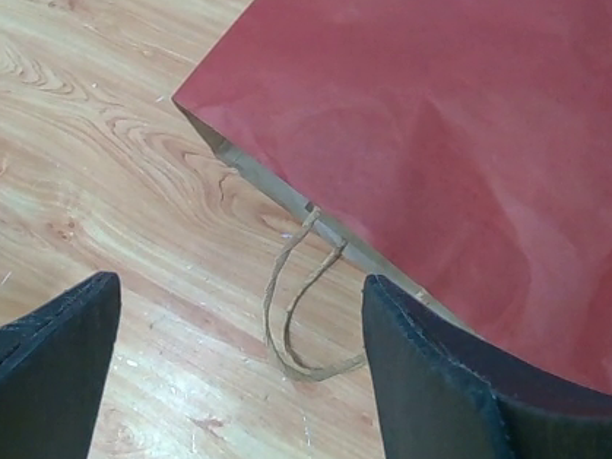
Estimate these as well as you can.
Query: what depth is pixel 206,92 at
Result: 34.4 cm
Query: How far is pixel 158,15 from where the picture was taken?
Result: 49.8 cm
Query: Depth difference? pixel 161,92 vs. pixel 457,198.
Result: 17.3 cm
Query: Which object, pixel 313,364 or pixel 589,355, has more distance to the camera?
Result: pixel 313,364
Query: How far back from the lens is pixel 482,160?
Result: 30.7 cm
